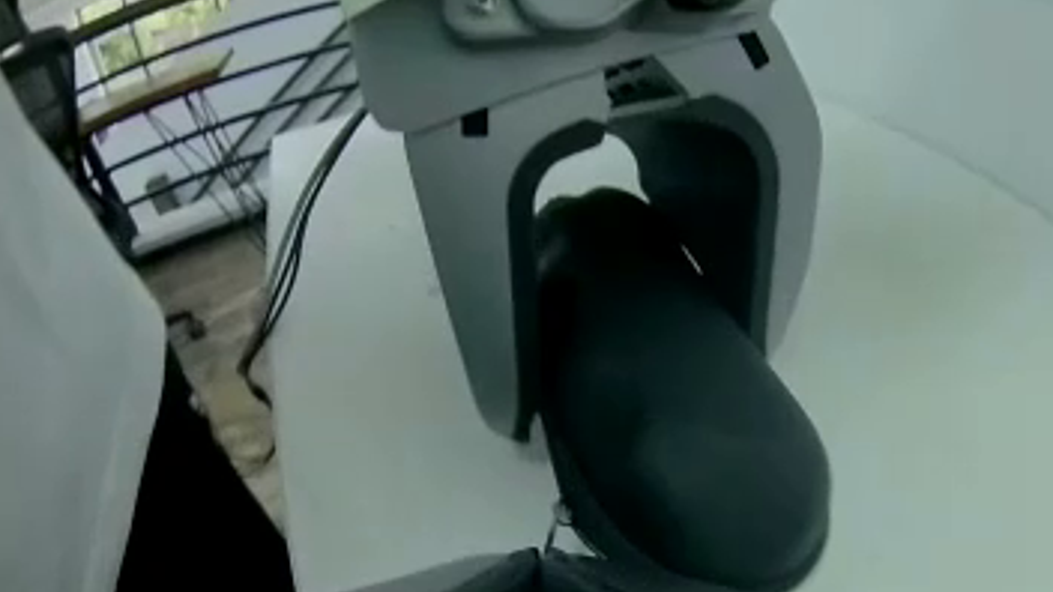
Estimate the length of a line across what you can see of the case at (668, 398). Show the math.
True span ≈ 6.9 cm
Edges: (557, 477), (750, 341)
Span in the image = sqrt((750 - 557)^2 + (477 - 341)^2) = 236 px
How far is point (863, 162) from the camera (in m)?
0.34
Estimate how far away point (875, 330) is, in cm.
19.9
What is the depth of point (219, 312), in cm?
129.3
